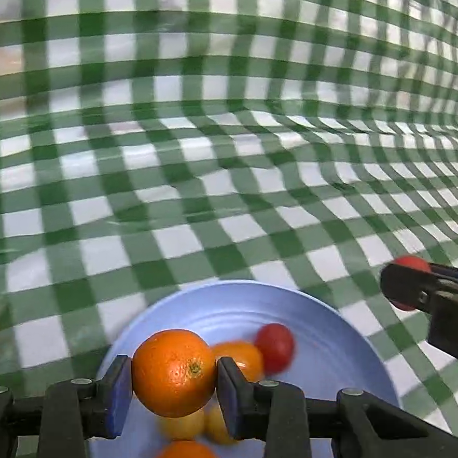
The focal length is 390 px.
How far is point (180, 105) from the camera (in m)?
0.444
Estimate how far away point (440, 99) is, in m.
0.564
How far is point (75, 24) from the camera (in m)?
0.334
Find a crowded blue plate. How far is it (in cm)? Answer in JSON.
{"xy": [335, 357], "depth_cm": 25.8}
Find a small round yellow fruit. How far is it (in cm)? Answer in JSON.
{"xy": [185, 428], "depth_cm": 20.3}
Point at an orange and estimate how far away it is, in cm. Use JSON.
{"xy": [174, 364], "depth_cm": 13.5}
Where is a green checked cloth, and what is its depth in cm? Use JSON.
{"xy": [61, 130], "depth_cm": 38.8}
